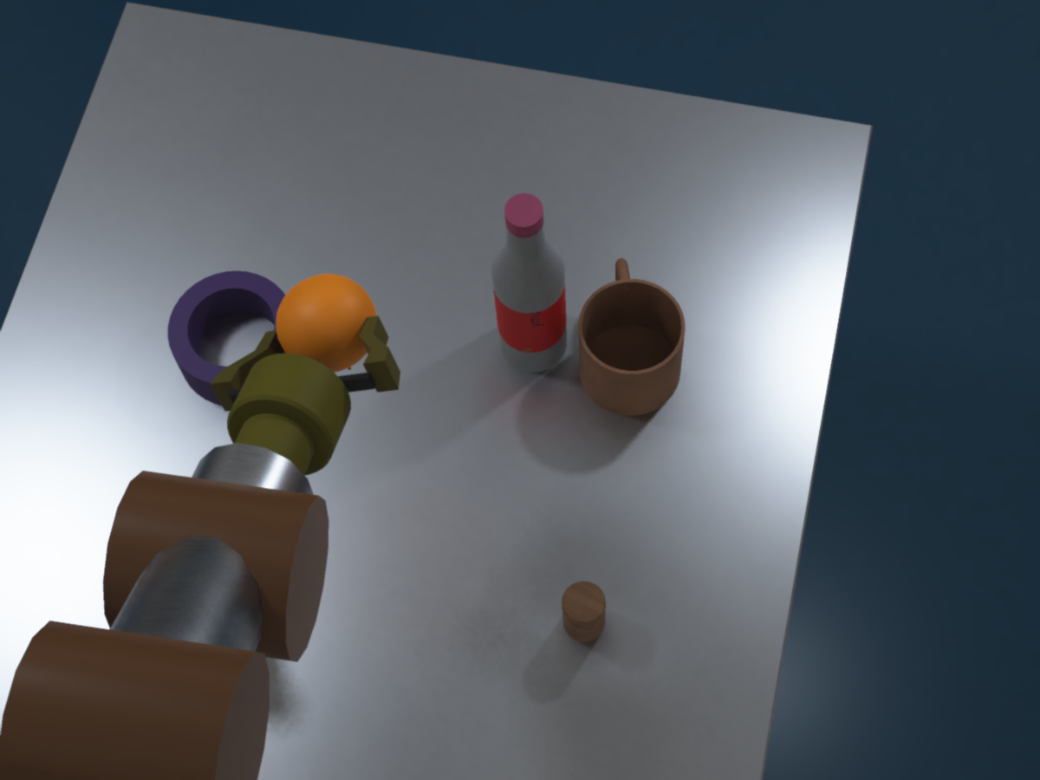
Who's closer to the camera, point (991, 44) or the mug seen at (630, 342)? mug seen at (630, 342)
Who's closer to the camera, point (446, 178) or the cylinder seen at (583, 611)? cylinder seen at (583, 611)
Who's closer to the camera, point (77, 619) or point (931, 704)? point (77, 619)
